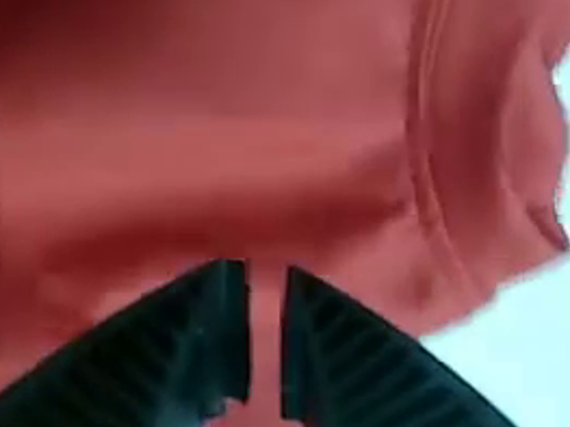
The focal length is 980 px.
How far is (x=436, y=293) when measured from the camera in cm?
20.8

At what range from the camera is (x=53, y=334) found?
0.621 feet

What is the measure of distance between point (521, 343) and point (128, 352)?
0.124 meters

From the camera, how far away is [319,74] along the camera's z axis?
190 mm

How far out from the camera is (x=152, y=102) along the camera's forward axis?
0.594 ft

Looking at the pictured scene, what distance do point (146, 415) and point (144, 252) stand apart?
0.304 ft

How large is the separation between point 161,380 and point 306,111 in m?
0.092

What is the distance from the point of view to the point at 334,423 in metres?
0.102

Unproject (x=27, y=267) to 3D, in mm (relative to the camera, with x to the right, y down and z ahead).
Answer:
(-49, 10, 187)

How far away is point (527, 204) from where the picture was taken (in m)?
0.208

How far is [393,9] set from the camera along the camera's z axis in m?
0.193

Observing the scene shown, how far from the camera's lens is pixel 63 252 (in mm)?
188

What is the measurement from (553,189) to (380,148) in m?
0.040

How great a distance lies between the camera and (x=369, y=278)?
0.204m

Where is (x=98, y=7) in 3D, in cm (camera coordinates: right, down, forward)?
(-3.4, -3.8, 17.8)

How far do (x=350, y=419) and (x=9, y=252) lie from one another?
0.102 meters

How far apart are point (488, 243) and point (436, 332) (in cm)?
2.2

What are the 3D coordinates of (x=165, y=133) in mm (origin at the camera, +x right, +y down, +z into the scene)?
(-22, -15, 183)
